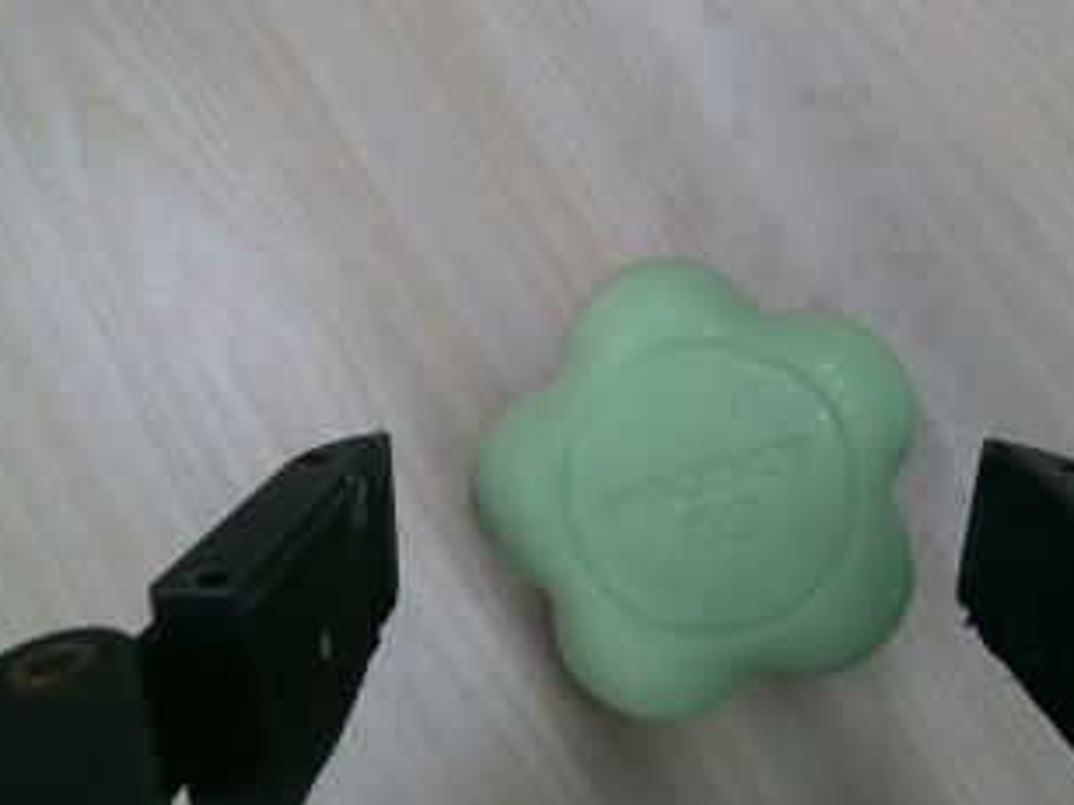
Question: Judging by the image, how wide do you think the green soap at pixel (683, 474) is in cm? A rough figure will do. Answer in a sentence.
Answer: The true width of the green soap at pixel (683, 474) is 6 cm.

